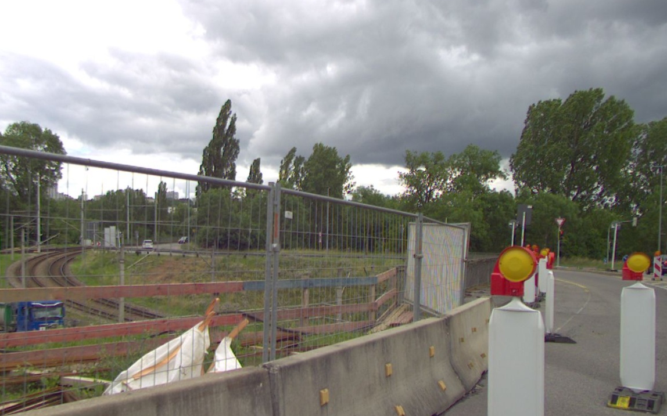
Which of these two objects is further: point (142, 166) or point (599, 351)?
point (599, 351)

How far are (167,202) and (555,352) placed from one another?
796 centimetres

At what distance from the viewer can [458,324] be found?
6.92 meters

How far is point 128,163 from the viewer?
126 inches

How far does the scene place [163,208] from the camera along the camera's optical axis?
3.42 metres

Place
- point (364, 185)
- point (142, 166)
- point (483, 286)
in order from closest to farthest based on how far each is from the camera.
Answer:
point (142, 166) < point (483, 286) < point (364, 185)

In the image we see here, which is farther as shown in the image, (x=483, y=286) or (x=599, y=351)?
(x=483, y=286)

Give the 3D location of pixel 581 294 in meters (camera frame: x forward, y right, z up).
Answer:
(20.89, 8.24, -2.87)

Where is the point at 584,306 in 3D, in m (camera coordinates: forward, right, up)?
(17.15, 6.86, -2.69)

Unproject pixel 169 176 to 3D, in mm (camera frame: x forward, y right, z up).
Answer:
(3391, -987, 189)

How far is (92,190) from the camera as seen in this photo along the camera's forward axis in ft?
9.60

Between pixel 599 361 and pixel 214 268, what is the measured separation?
131 ft

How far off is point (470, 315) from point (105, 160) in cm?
569

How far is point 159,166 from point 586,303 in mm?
17179

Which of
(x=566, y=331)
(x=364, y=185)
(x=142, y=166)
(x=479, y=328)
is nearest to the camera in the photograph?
(x=142, y=166)

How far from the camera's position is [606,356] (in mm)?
9155

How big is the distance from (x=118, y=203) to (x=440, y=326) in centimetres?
403

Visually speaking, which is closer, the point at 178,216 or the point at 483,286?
the point at 178,216

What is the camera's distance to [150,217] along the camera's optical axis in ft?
10.8

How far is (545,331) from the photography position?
11830 mm

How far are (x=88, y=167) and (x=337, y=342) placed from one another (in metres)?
6.16

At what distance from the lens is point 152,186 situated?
10.8 ft

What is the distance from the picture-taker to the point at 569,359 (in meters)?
8.84
